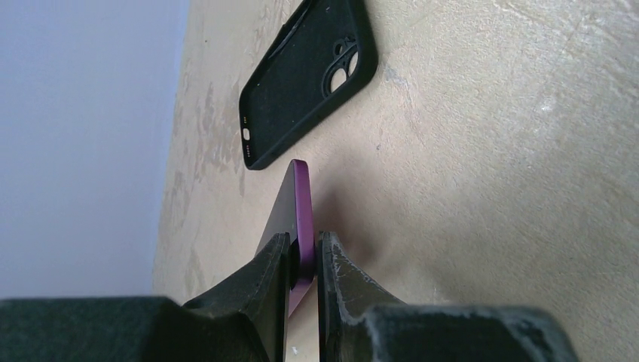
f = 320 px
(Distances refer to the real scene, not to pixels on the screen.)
the spot at (x=566, y=146) to the spot at (x=19, y=262) dist: 30.9 inches
farther item, the spot at (x=112, y=182) vs the spot at (x=195, y=225): the spot at (x=112, y=182)
camera proximity the spot at (x=417, y=31) vs the spot at (x=19, y=262): the spot at (x=417, y=31)
the spot at (x=462, y=145) camera distance: 5.1 inches
camera depth of the spot at (x=62, y=87): 19.1 inches
camera range to the spot at (x=566, y=146): 4.0 inches
the spot at (x=462, y=145)–the spot at (x=62, y=87) distance: 23.2 inches
the spot at (x=195, y=225) / the spot at (x=417, y=31) distance: 14.4 inches
